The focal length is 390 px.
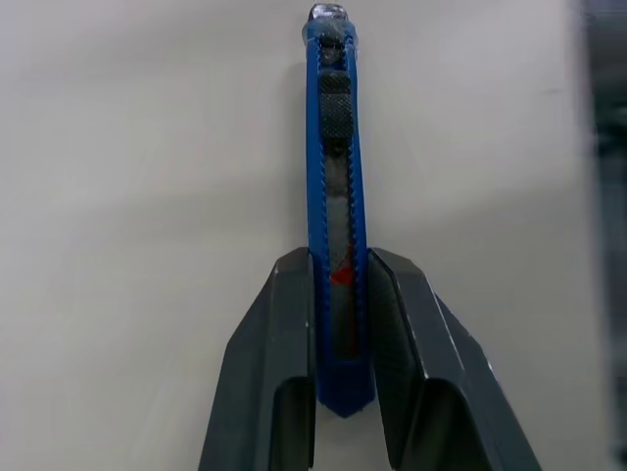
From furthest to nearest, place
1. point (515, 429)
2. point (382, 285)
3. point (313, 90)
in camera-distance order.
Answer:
1. point (313, 90)
2. point (382, 285)
3. point (515, 429)

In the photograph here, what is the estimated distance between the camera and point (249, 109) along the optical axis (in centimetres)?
13.3

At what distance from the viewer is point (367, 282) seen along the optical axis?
0.090m

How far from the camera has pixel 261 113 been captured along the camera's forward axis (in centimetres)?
13.2

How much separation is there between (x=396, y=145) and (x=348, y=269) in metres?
0.049

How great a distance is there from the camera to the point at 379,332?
7.7cm

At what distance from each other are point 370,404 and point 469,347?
0.117ft

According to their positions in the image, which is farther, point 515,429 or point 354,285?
point 354,285

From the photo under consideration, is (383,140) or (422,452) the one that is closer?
(422,452)

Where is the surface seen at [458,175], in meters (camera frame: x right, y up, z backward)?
(0.044, 0.019, -0.117)

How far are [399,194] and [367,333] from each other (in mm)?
45

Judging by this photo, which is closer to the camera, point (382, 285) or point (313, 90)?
point (382, 285)

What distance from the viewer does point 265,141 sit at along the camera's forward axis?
0.417ft

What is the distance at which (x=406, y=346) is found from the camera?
0.210 feet

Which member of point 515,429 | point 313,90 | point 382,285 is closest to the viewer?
point 515,429

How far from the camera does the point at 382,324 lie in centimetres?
7.6

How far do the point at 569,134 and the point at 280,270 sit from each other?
0.107 meters

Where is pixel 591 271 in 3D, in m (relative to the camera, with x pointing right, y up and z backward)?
(0.077, -0.010, -0.105)

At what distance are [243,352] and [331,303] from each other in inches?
1.11

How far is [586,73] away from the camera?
0.128 meters

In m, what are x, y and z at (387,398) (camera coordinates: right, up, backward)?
(0.014, -0.030, -0.072)

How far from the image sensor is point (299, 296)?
72 millimetres

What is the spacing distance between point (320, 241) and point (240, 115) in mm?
64
